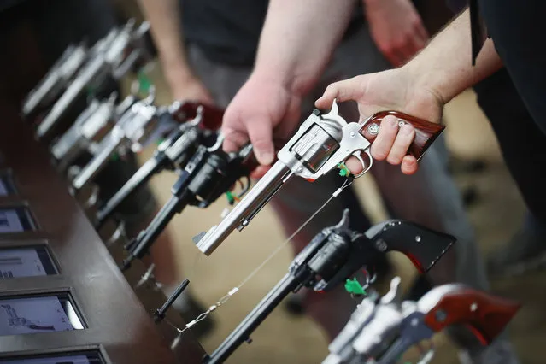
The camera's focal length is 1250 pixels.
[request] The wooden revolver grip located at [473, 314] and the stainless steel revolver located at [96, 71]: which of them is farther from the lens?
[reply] the stainless steel revolver
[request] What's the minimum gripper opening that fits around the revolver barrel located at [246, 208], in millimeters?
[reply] 23 mm
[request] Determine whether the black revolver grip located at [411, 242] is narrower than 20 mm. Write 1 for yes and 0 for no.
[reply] 0
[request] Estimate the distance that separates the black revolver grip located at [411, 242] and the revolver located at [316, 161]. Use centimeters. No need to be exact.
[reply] 14 cm
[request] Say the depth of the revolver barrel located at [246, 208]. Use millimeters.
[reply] 1475 mm
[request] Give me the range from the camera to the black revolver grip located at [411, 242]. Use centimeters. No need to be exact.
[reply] 143 cm
